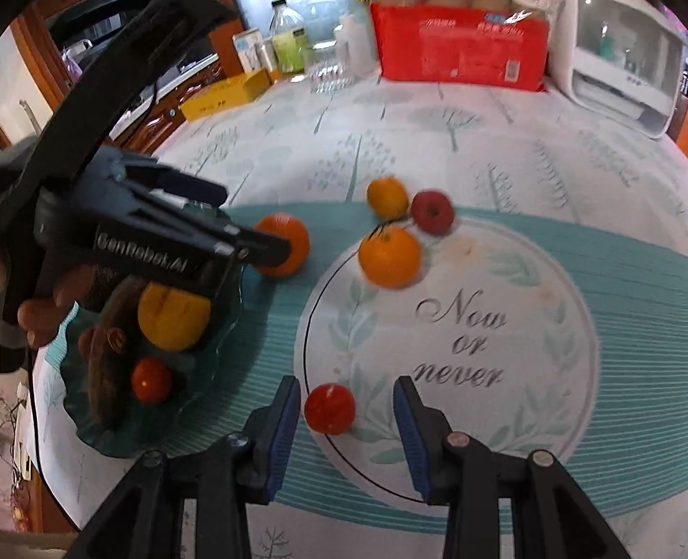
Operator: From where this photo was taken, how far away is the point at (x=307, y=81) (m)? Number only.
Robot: 0.488
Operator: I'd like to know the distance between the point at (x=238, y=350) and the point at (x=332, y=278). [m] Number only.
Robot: 0.082
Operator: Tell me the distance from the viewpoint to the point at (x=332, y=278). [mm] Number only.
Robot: 205
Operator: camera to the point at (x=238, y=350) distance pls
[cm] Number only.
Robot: 18.8
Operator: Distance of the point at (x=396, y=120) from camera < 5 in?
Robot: No
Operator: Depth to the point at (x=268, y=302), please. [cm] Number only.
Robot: 20.5
